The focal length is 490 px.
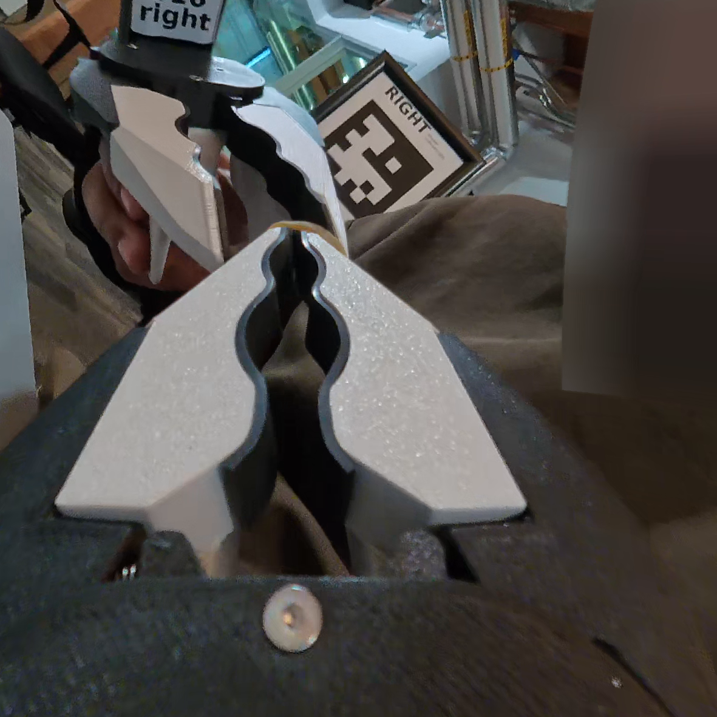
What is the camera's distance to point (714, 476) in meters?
0.235

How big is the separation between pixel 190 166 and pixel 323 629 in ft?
0.398

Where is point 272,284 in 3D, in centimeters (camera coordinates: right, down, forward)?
(-1.9, -1.7, 10.5)

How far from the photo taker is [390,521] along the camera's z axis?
0.073m

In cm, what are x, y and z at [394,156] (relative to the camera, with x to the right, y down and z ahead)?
(5.5, -32.3, 74.8)

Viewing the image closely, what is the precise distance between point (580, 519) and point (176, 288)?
216mm

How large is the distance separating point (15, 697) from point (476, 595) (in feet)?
0.150

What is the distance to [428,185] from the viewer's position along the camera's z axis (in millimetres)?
760

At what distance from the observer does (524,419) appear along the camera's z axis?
0.083 m

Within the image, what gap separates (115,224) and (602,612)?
0.685 feet

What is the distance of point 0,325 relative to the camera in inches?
8.21

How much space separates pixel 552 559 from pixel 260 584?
0.035 m

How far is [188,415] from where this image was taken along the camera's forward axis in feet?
0.253

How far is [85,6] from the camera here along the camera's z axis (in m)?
1.945

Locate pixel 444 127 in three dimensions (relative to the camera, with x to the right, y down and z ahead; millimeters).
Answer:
(134, -373, 756)

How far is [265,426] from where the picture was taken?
8.0 cm

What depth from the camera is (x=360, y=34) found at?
3481 mm
